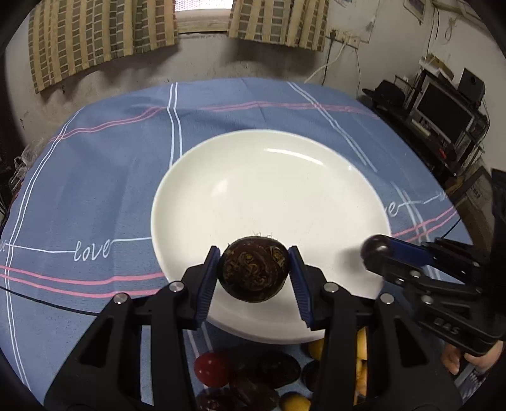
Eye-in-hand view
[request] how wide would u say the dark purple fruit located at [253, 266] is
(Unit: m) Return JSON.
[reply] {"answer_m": 0.039}
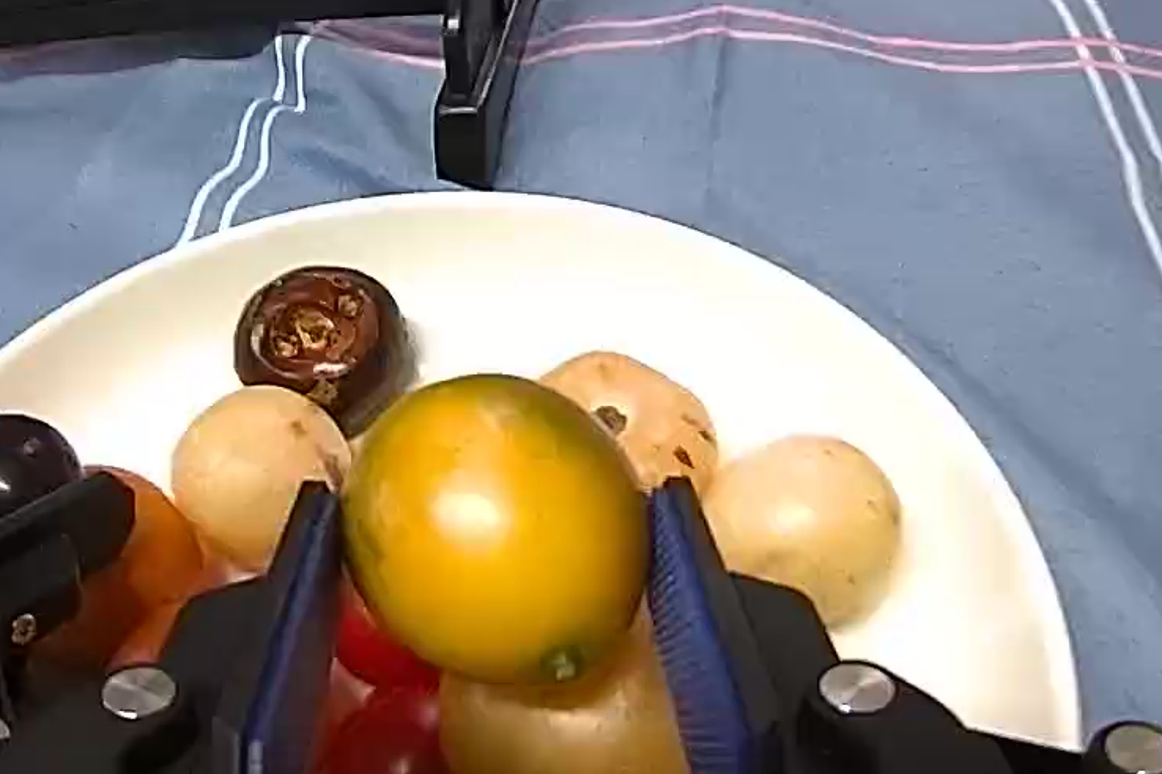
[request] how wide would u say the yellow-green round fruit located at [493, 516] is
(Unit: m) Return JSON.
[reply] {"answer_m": 0.037}
